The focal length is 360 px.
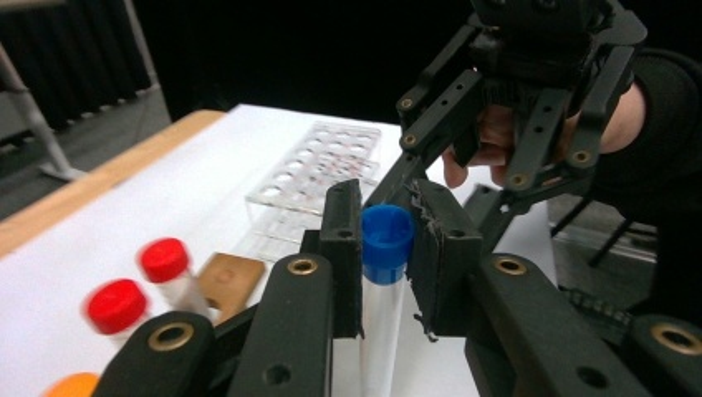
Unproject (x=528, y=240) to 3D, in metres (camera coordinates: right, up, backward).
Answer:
(0.178, -0.042, -0.359)

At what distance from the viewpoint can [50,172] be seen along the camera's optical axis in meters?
1.599

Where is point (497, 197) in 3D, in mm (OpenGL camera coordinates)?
(56, 1, -138)

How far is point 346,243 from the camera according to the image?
0.243ft

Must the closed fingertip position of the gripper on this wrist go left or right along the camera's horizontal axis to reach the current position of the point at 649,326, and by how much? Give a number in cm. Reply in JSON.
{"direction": "right", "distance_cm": 3.8}

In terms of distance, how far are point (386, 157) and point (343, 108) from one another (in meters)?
0.680

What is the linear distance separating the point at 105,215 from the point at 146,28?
1.183 metres

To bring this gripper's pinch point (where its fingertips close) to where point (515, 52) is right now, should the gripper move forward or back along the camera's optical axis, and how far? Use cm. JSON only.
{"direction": "forward", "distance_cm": 3.4}

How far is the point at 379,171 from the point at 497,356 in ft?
1.323

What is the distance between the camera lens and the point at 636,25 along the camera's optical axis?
135 millimetres

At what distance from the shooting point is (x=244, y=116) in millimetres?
608

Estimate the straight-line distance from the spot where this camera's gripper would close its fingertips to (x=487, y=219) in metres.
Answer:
0.047

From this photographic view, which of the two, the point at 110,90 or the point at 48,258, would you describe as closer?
the point at 48,258

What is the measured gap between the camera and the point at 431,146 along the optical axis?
0.530 feet

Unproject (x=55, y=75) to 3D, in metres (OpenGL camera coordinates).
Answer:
(-1.574, 0.661, -1.899)

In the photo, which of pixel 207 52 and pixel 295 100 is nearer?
pixel 295 100

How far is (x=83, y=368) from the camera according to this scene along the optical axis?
0.846 feet

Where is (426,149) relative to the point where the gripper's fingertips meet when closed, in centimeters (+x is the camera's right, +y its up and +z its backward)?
(2.4, 3.0, -4.8)

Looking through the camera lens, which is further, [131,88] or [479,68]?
[131,88]

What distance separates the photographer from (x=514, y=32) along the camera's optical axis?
14.7 centimetres

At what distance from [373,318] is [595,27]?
0.448 feet

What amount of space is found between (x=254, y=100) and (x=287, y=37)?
13.32 inches

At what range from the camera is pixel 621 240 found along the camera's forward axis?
50.18 inches

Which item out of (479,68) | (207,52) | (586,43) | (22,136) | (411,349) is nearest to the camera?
(586,43)

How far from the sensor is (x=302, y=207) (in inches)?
11.45

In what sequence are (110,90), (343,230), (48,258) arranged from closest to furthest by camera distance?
(343,230)
(48,258)
(110,90)

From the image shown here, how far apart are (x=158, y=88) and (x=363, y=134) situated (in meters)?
2.614
